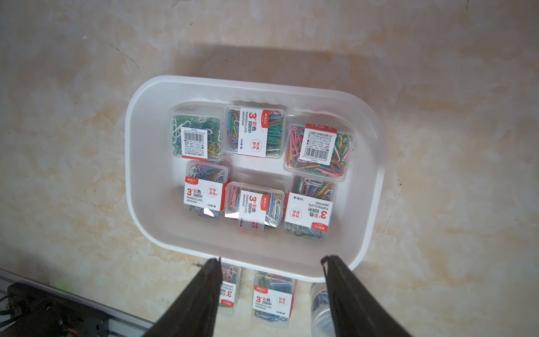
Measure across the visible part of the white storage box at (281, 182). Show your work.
Physical size ≈ 25.5 cm
Edge pixels: (125, 166), (380, 192)
Size in the image = sqrt((380 - 125)^2 + (192 - 166)^2) = 256 px
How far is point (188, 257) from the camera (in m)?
0.281
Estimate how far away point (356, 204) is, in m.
0.195
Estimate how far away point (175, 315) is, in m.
0.061
